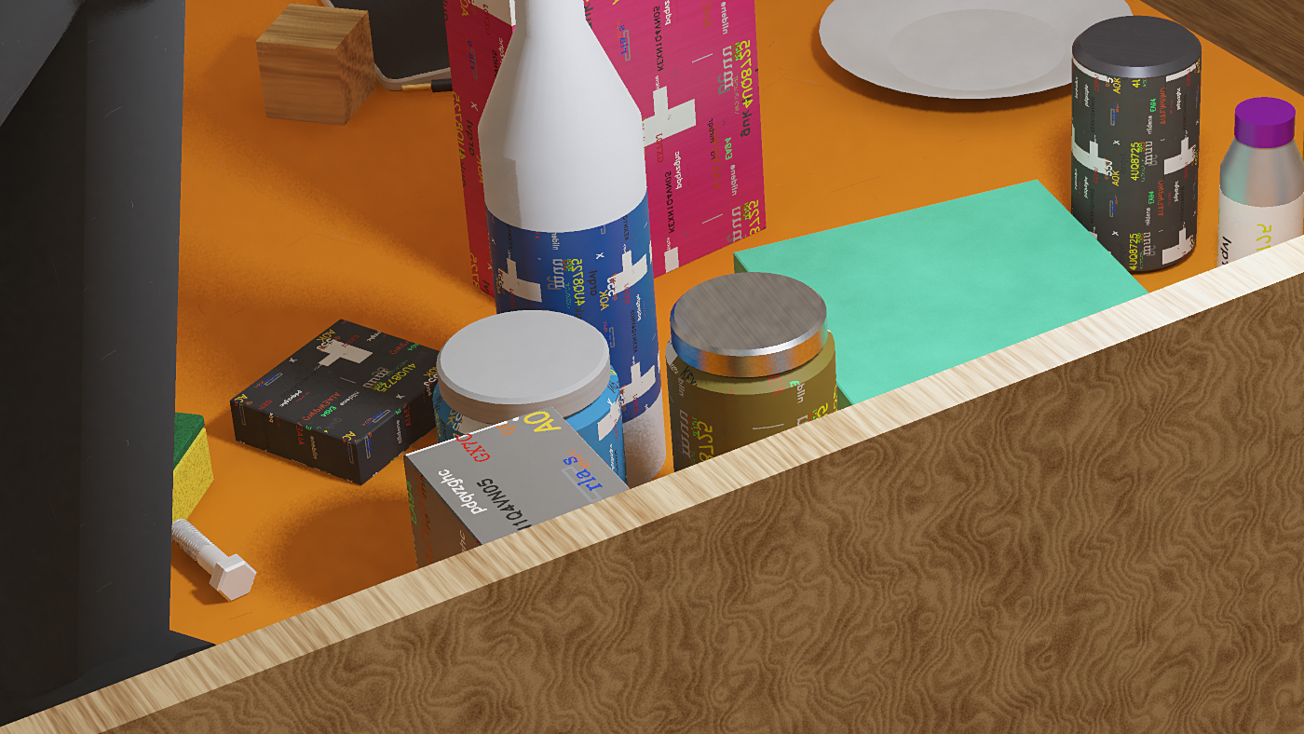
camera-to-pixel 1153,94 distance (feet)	5.5
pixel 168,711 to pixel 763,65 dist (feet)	3.4
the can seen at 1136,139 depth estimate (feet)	5.6
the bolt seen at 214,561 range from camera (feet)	5.1
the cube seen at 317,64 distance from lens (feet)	6.3
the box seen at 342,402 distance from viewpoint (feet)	5.4
